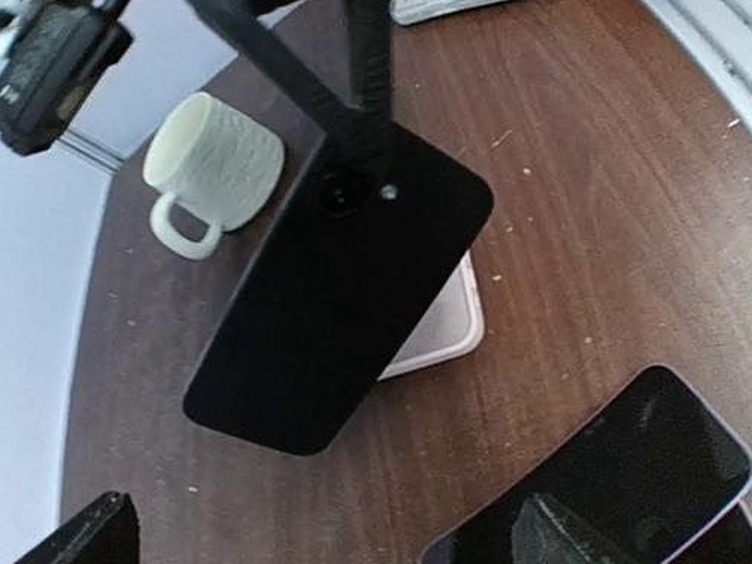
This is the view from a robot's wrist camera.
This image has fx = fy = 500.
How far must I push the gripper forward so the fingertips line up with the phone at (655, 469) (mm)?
It's 49 mm.
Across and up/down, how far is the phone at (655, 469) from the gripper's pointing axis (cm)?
Go 12.9 cm right and 5.0 cm down.
